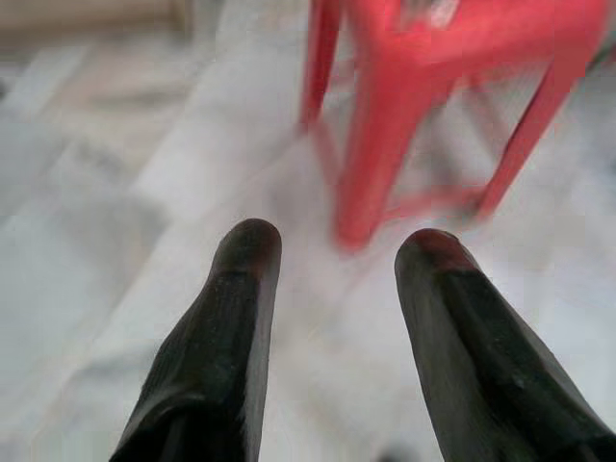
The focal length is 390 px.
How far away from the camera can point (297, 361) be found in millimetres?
677

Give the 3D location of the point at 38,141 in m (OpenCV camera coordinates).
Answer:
(-0.614, -0.203, 0.886)

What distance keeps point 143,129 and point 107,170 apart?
0.404 feet

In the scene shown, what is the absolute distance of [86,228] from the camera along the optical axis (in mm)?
817

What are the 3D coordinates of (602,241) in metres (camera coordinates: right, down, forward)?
(0.591, 0.021, 0.765)

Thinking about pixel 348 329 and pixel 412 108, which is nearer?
pixel 412 108

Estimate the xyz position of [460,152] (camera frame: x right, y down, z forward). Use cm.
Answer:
(33.1, -16.8, 83.2)

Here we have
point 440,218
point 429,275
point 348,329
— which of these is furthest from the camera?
point 440,218

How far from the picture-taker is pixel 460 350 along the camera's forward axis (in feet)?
0.210

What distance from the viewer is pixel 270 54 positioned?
3.098 feet

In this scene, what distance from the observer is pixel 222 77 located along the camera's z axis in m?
0.923

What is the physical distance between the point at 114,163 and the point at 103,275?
9.96 inches

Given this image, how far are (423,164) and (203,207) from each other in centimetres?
47.5

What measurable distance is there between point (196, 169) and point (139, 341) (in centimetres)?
36.6

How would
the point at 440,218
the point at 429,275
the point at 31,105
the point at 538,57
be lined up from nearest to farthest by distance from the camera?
1. the point at 429,275
2. the point at 538,57
3. the point at 440,218
4. the point at 31,105

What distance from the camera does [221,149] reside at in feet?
2.811

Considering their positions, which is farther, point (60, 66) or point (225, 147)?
point (60, 66)

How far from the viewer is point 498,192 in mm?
694

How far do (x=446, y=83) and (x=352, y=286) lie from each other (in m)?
0.424

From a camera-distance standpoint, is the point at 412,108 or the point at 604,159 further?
the point at 604,159

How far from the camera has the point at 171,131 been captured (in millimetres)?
876

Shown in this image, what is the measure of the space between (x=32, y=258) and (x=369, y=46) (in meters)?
0.800

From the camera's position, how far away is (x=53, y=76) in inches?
37.32
